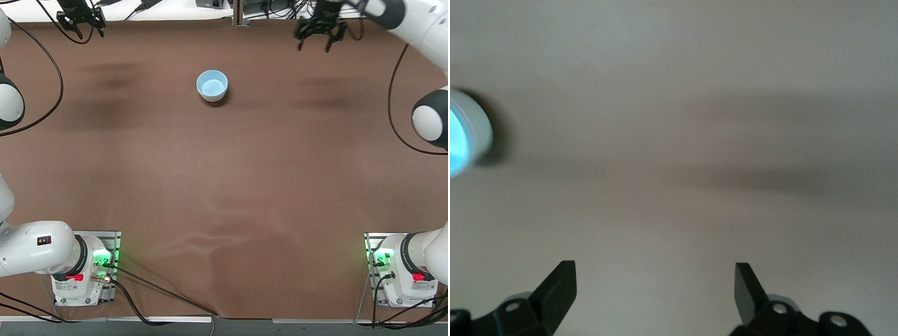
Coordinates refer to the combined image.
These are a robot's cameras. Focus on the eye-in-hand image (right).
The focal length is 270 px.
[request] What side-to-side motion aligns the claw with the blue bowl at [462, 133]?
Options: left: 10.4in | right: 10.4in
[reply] left: 10.4in
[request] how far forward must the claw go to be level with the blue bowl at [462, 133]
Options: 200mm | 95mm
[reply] 200mm
